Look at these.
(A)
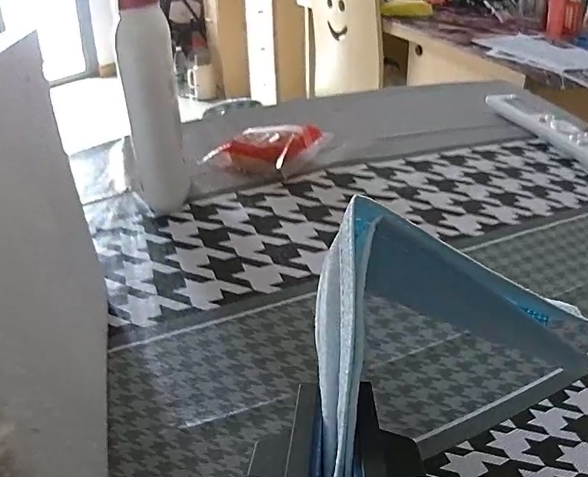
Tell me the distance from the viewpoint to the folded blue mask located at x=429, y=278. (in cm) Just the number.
12.9
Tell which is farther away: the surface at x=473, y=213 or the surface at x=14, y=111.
surface at x=473, y=213
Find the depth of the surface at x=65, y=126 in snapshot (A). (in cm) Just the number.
260.7
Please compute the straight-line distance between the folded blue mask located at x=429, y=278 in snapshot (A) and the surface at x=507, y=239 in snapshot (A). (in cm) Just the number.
20.0
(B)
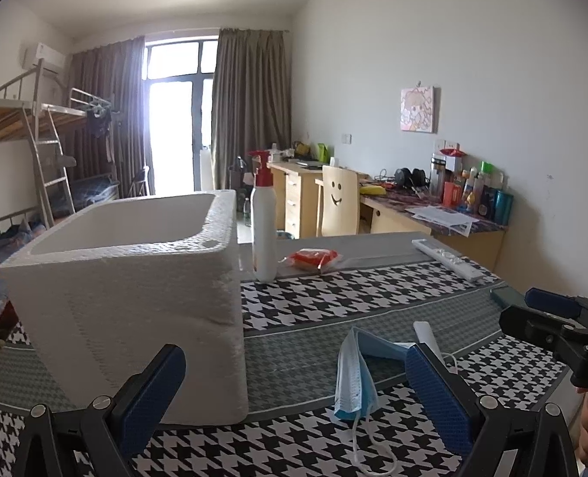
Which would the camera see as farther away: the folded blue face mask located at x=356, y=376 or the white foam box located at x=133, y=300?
folded blue face mask
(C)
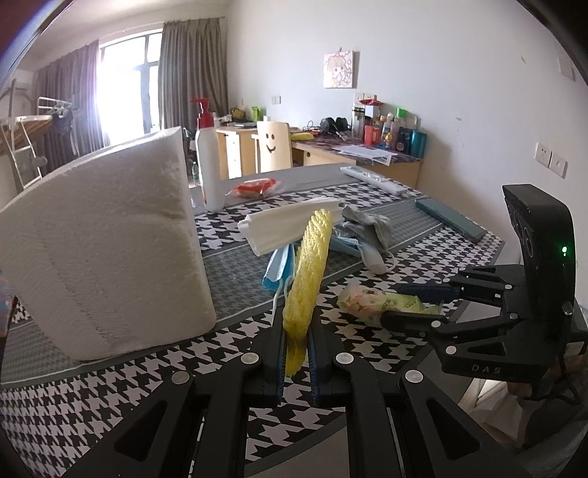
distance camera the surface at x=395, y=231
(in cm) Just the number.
33.9
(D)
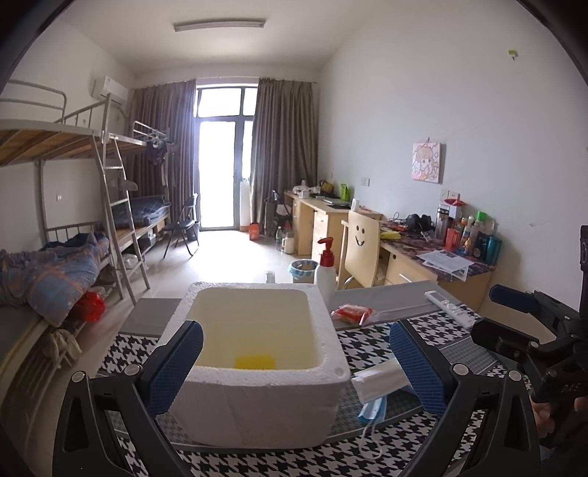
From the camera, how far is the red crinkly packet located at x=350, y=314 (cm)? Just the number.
48.6
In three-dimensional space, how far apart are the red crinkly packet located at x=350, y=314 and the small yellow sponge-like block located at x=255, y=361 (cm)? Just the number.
25.2
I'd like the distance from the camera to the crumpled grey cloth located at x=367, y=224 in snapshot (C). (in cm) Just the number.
27.4
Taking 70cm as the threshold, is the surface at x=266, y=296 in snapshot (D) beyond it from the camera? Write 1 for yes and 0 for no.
0
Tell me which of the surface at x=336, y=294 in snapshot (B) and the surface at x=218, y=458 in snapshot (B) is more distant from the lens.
surface at x=336, y=294 in snapshot (B)
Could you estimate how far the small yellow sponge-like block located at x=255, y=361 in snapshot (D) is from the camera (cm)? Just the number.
31.9
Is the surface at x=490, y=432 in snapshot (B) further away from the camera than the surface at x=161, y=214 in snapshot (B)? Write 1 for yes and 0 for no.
0
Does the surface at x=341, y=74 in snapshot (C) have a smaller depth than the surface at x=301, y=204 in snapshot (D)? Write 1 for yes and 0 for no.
1
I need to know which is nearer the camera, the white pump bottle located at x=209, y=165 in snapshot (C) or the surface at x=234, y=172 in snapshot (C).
white pump bottle located at x=209, y=165 in snapshot (C)
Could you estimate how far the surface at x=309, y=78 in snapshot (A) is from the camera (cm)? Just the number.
148.0
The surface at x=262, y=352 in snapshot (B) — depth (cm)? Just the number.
27.0
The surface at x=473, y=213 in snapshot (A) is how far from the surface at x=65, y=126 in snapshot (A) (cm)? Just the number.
282.9
